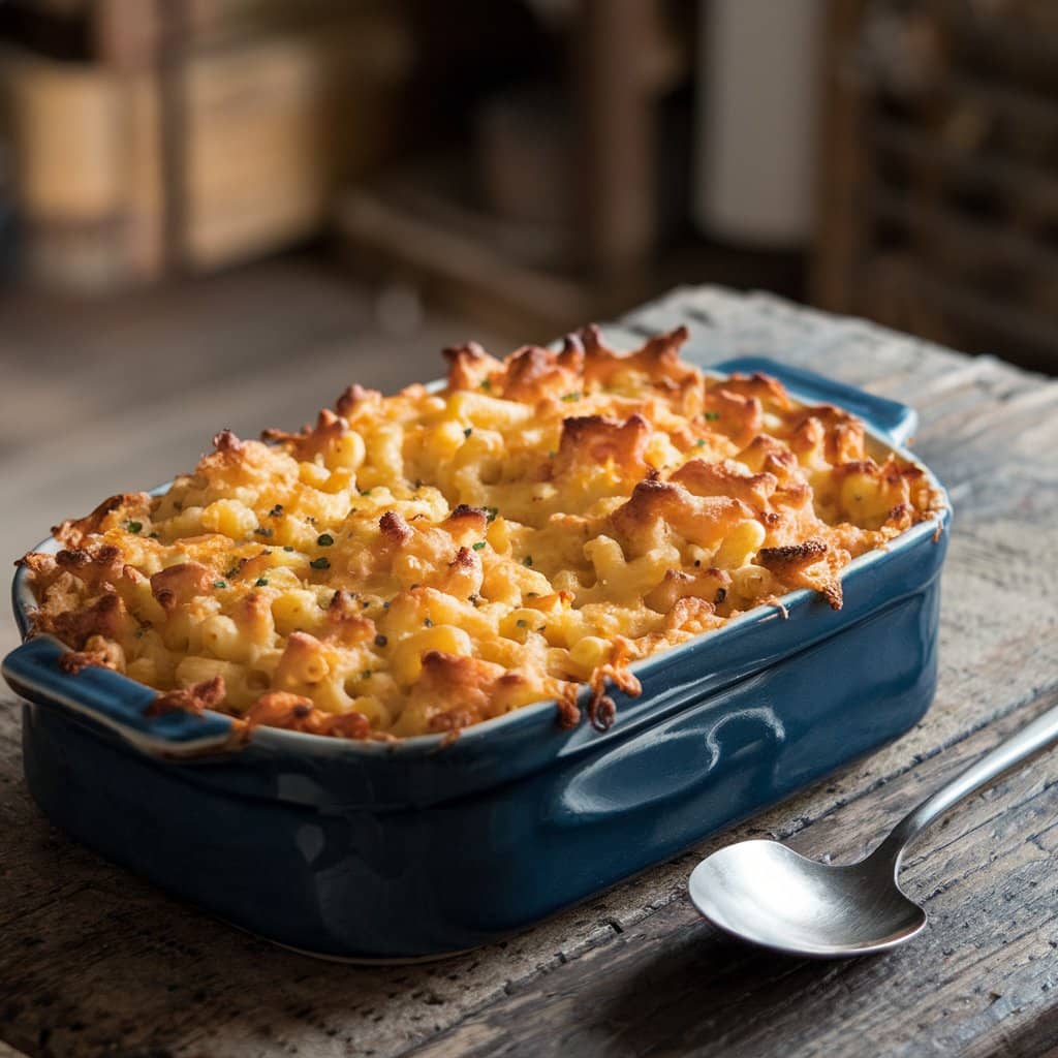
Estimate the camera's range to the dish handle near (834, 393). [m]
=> 0.904 m
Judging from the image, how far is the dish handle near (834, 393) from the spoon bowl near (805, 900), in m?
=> 0.215 m
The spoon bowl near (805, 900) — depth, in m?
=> 0.742 m
